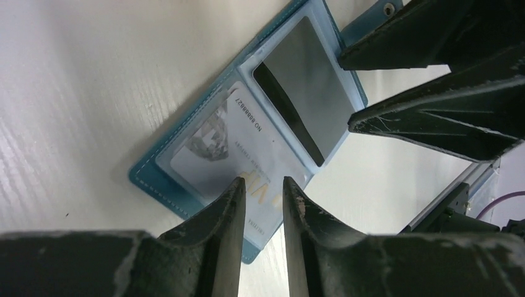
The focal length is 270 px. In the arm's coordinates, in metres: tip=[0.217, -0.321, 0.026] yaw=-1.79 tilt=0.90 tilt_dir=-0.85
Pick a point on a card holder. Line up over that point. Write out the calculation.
Card holder: pixel (261, 132)
Where the gripper would land: (251, 177)
Offset right in the image ≈ 0.007 m
Offset up in the image ≈ 0.026 m
Image right, in the arm's axes = (cos(yaw), sin(yaw)) = (cos(-1.79), sin(-1.79)) = (-0.217, -0.976)
Image up, in the arm's axes = (-sin(yaw), cos(yaw)) = (0.976, -0.217)
Move = offset right * image right + offset up * image up = 0.007 * (-0.217, -0.976) + 0.026 * (0.976, -0.217) = (0.024, -0.012) m
New position = tip + move = (0.217, -0.321) + (0.024, -0.012) = (0.241, -0.333) m
Distance to move = sqrt(0.024^2 + (-0.012)^2) = 0.027 m
Lined up to begin with (within 0.02 m)? 0.027 >= 0.02, so no
